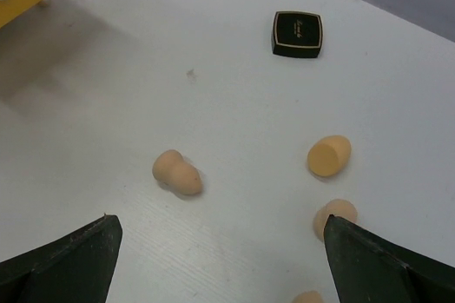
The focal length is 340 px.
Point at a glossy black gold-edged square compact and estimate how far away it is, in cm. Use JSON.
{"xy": [297, 36], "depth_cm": 45.1}
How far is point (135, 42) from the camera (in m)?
0.467
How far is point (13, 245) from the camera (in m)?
0.357
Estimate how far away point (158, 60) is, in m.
0.455
